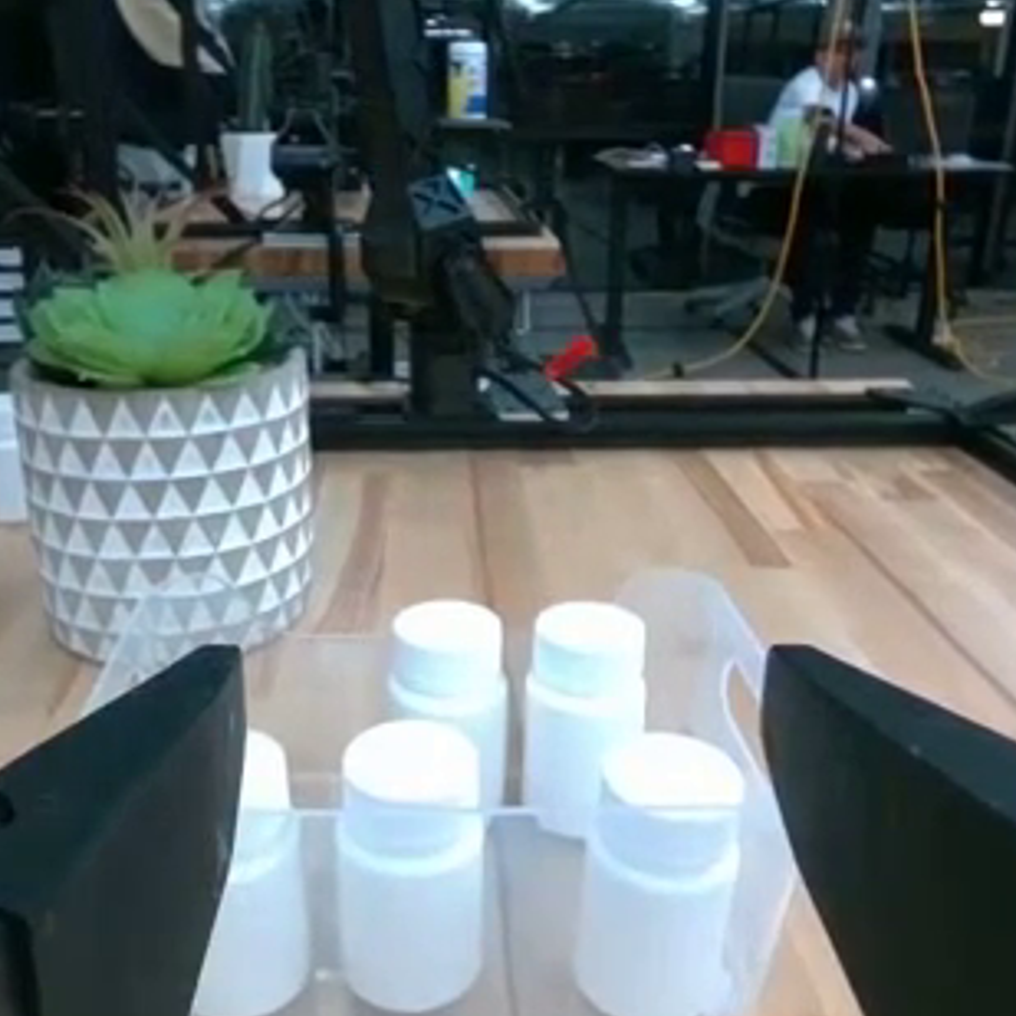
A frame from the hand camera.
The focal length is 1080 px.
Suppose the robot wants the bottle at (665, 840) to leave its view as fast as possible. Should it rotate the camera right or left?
Left.
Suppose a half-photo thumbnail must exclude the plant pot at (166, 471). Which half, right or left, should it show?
Right.
